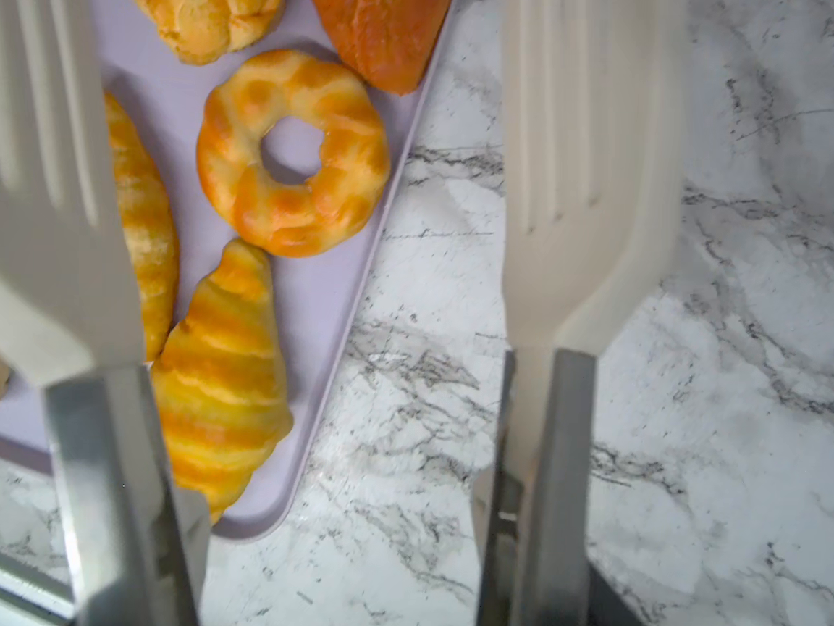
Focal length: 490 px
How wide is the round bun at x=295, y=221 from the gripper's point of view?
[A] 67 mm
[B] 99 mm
B
